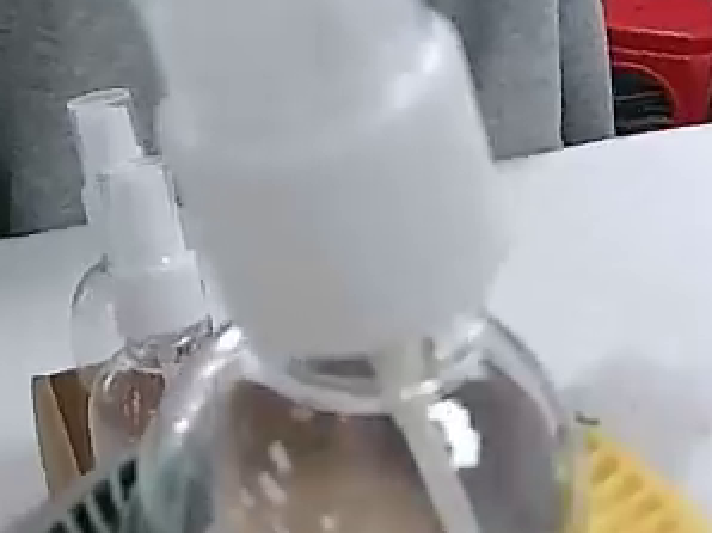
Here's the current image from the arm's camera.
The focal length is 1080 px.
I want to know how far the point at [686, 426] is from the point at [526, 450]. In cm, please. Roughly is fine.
It's about 35 centimeters.
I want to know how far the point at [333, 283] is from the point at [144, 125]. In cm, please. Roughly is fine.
It's about 45 centimeters.
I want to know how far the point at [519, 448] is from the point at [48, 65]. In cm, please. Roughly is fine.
It's about 43 centimeters.
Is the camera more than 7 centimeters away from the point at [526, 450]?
Yes
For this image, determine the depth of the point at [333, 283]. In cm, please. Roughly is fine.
Somewhere near 9 centimeters.
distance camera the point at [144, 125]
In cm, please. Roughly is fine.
Somewhere near 52 centimeters.
